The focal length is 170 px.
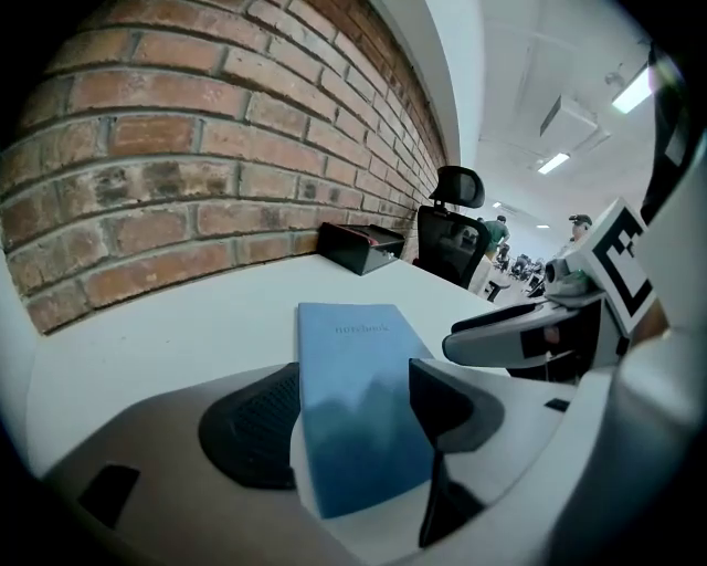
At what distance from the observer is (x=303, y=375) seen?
131 millimetres

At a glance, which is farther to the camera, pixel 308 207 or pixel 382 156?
pixel 382 156

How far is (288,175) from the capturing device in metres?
0.262

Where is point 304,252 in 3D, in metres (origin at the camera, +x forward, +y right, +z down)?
(0.381, -0.123, -0.067)

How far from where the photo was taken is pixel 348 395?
12.4 centimetres

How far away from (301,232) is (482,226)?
0.722 meters

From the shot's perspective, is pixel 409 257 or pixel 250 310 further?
pixel 409 257

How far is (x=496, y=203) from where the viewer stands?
9.953 ft

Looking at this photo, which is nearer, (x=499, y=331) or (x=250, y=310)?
(x=499, y=331)

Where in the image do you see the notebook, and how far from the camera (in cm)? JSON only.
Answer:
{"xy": [354, 388], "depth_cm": 13.1}

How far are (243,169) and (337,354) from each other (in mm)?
286

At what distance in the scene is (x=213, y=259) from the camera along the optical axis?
21.5 centimetres

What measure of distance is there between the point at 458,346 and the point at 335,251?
32.0cm

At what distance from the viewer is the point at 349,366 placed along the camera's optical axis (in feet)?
0.493

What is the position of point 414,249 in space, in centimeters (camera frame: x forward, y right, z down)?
(137.7, 49.9, -27.2)

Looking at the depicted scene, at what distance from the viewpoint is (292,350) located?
0.158 meters

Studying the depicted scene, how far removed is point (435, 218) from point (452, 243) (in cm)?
16.2

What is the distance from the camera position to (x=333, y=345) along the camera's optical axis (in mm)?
169
